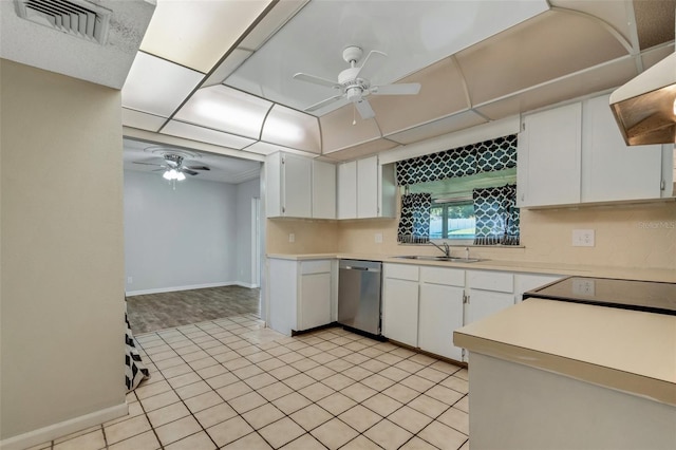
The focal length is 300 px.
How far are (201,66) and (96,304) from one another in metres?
1.79

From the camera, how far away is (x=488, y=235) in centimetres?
317

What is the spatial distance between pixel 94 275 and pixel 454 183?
134 inches

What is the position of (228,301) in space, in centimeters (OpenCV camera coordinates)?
(-197, 138, 548)

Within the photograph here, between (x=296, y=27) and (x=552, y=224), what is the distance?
8.78 ft

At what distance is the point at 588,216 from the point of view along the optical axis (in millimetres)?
2553

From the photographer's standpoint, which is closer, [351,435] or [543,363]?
[543,363]

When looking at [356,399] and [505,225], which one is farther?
[505,225]

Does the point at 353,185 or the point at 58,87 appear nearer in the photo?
the point at 58,87

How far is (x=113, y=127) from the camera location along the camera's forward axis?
6.80 feet

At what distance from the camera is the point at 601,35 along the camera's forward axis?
1.93 meters

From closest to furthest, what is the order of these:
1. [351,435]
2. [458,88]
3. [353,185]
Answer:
1. [351,435]
2. [458,88]
3. [353,185]

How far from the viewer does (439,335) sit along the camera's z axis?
2.90 metres

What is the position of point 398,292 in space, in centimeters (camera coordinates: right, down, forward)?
(65, 72, 326)

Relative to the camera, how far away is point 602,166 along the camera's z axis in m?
2.29

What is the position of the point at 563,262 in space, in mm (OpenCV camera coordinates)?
(1975, 328, 2668)

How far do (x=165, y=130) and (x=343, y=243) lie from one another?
279 centimetres

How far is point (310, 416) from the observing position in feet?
6.70

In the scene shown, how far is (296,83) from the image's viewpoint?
2875 millimetres

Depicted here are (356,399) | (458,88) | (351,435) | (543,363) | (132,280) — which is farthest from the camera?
(132,280)

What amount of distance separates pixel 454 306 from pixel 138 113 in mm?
3403

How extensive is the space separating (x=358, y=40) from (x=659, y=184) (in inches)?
90.2

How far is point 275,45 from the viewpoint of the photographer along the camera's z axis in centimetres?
229
